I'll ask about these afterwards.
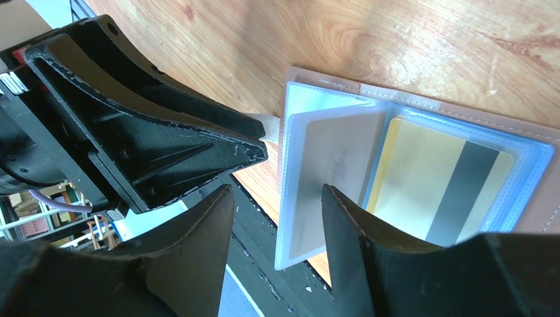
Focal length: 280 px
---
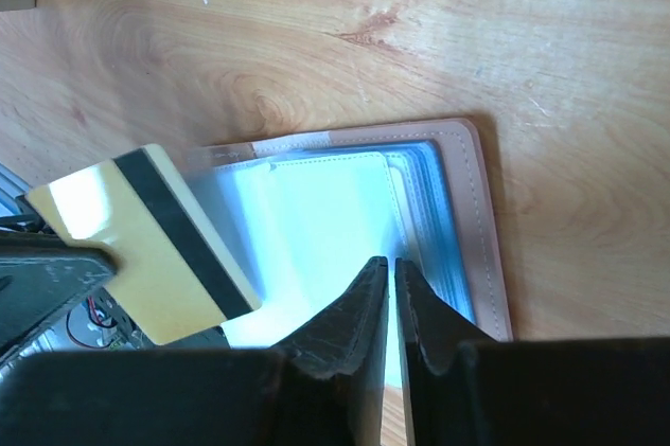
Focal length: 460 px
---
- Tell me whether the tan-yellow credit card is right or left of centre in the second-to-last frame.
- Right.
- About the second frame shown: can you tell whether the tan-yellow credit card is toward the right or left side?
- Left.
